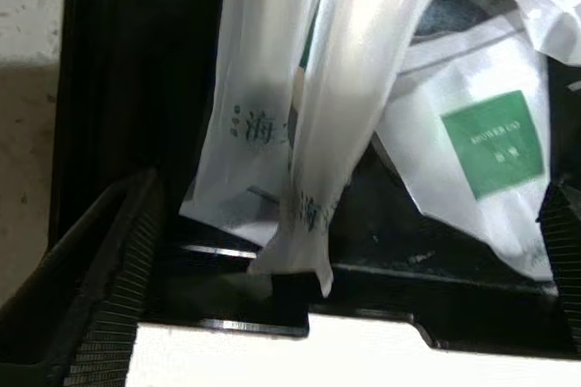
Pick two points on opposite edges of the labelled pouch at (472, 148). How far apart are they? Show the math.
Physical size ≈ 5.3 cm
Edges: (384, 149), (549, 148)
Apparent size = √((549 − 384)² + (149 − 148)²) = 165 px
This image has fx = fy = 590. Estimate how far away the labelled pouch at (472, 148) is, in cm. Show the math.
Distance = focal length × physical size ÷ apparent size = 590 × 5.3 ÷ 165 = 19.0 cm
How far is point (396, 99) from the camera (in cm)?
18.7
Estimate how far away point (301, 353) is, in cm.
25.0
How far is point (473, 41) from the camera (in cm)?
19.0
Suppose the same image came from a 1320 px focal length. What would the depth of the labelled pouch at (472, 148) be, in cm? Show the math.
Distance = focal length × physical size ÷ apparent size = 1320 × 5.3 ÷ 165 = 42.4 cm
